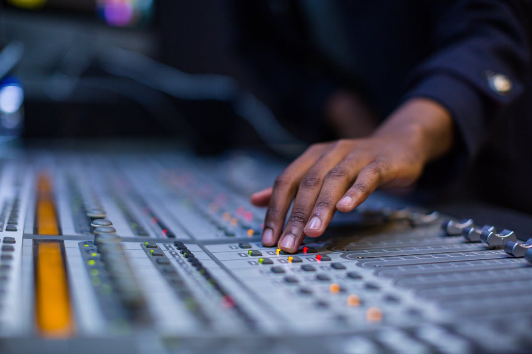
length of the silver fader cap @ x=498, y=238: 24 mm
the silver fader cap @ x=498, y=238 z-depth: 481 mm
